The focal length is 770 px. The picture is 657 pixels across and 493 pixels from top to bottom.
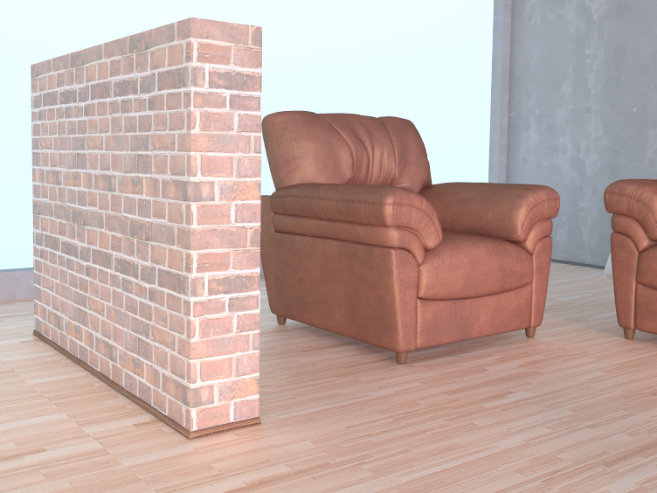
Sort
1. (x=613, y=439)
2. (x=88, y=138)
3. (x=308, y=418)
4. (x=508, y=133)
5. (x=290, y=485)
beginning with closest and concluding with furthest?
(x=290, y=485), (x=613, y=439), (x=308, y=418), (x=88, y=138), (x=508, y=133)

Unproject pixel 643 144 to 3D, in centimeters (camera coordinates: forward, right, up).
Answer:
(488, 203, 66)

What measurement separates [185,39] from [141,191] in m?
0.48

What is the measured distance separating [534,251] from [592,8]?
110 inches

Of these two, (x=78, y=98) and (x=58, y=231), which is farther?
(x=58, y=231)

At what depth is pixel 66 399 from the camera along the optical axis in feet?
7.65

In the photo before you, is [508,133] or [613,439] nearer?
[613,439]

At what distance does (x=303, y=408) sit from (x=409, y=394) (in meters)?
0.35

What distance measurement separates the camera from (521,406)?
7.48 ft

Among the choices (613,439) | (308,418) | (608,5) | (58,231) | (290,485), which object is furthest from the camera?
(608,5)

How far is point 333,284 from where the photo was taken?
9.62 feet

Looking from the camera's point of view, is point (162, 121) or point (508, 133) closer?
point (162, 121)

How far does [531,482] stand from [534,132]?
4230 millimetres

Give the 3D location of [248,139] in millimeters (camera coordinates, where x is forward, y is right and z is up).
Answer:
(2021, -207, 279)

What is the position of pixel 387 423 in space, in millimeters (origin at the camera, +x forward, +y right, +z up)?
(2131, 162, -483)

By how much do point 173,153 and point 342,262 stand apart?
100 centimetres

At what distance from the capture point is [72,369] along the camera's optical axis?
2.66 metres

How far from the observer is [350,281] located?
112 inches

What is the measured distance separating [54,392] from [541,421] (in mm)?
1436

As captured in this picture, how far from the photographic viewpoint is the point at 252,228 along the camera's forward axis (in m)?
2.05

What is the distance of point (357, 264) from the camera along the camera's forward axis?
278cm

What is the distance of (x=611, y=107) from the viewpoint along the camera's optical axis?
506 cm

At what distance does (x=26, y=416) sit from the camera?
219cm
